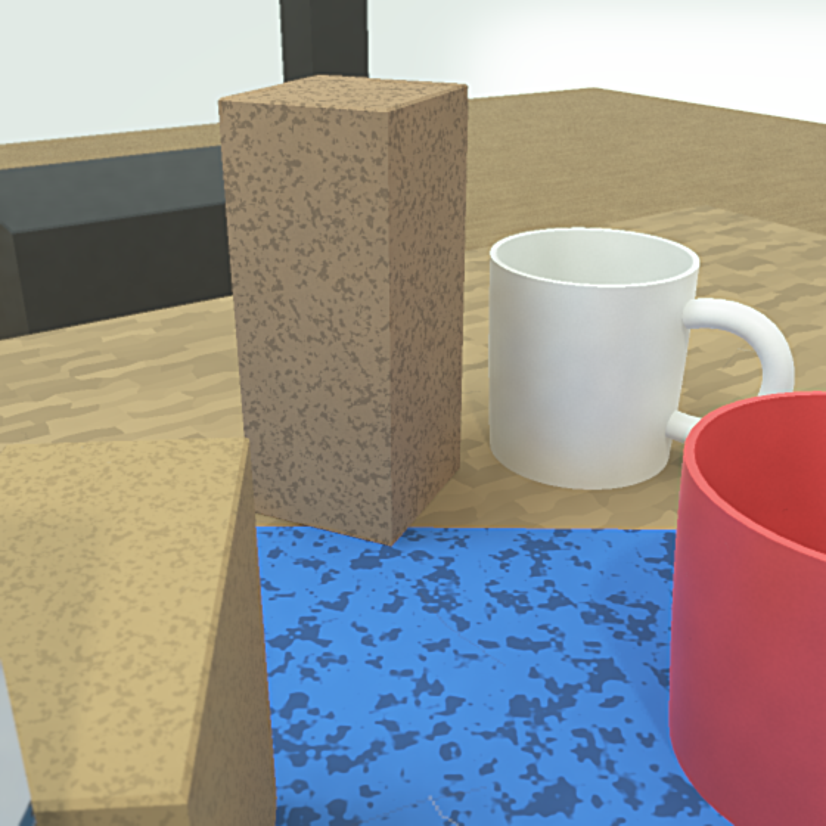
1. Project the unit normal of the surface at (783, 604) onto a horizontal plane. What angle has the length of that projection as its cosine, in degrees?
About 2 deg.
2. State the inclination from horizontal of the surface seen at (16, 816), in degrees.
About 90 deg.
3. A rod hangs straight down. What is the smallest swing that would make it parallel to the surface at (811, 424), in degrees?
About 1 deg.
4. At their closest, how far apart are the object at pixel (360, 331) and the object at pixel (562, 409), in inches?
About 0.6 inches.
